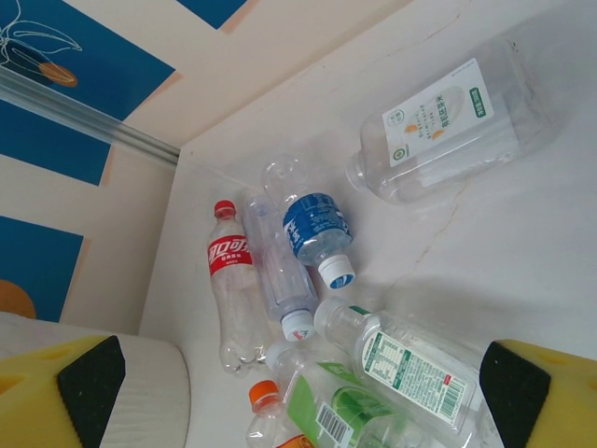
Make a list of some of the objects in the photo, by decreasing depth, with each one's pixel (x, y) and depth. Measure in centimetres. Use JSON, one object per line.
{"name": "clear plastic bottle", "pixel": [245, 336], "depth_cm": 40.7}
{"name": "clear plastic bottle", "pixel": [291, 301], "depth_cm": 36.9}
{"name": "clear plastic bottle", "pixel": [318, 233], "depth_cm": 34.9}
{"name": "clear plastic bottle", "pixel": [270, 427], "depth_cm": 33.3}
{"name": "clear plastic bottle", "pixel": [325, 399], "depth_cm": 28.2}
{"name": "clear plastic bottle", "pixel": [485, 112], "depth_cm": 26.1}
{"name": "clear plastic bottle", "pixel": [434, 377], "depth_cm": 22.4}

